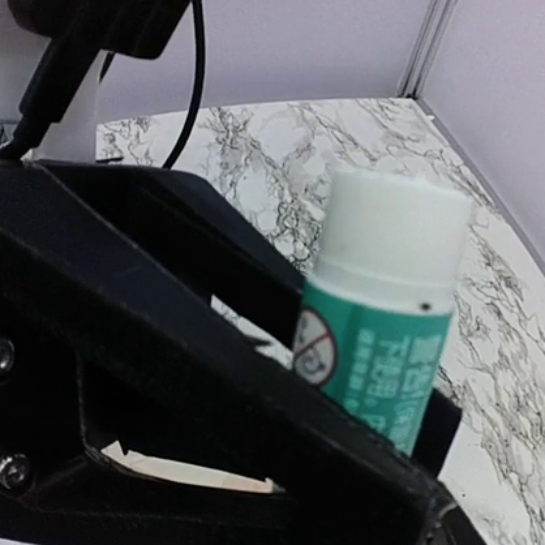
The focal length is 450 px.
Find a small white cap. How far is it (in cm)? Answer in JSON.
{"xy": [393, 227], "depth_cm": 4.8}
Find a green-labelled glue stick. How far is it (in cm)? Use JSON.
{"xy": [373, 327], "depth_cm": 5.0}
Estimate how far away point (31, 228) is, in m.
0.049
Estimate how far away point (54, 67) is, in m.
0.067
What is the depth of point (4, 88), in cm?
7.0
